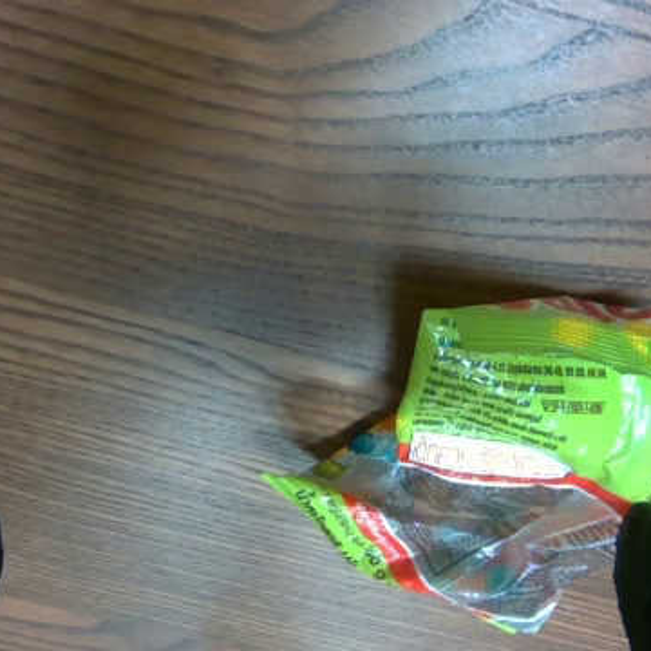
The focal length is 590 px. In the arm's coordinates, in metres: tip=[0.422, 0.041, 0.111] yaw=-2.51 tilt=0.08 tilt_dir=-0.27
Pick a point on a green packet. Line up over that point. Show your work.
Green packet: pixel (570, 418)
Spot straight below the gripper: (316, 292)
Gap right in the image ≈ 0.072 m
Gap up in the image ≈ -0.017 m
Image right, in the arm's axes = (cos(yaw), sin(yaw)) = (cos(-2.51), sin(-2.51)) = (-0.807, -0.590)
Image up, in the arm's axes = (-sin(yaw), cos(yaw)) = (0.590, -0.807)
Move = gap right * image right + gap up * image up = 0.072 * (-0.807, -0.590) + (-0.017) * (0.590, -0.807) = (-0.068, -0.029) m
Goal = tip + move = (0.422, 0.041) + (-0.068, -0.029) = (0.354, 0.012) m
Length of the move = sqrt((-0.068)^2 + (-0.029)^2) = 0.074 m
Lined up before the move (within 0.02 m)? 0.074 >= 0.02, so no
